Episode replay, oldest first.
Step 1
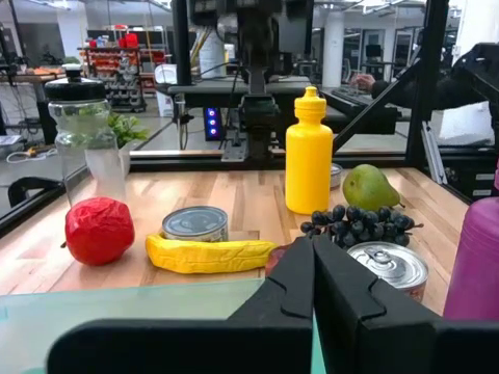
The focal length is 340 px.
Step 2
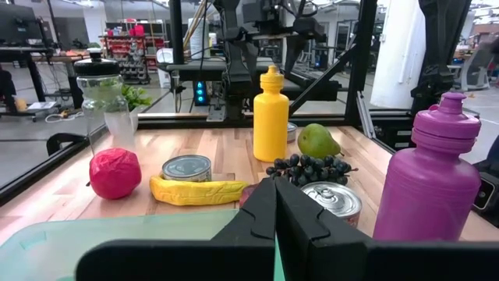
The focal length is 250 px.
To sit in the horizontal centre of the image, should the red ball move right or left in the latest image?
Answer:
Right
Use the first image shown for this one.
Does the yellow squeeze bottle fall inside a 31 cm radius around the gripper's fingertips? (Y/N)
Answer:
N
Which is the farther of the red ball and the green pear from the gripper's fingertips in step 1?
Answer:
The green pear
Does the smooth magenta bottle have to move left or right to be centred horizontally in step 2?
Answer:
Left
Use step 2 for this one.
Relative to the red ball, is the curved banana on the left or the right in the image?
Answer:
Right
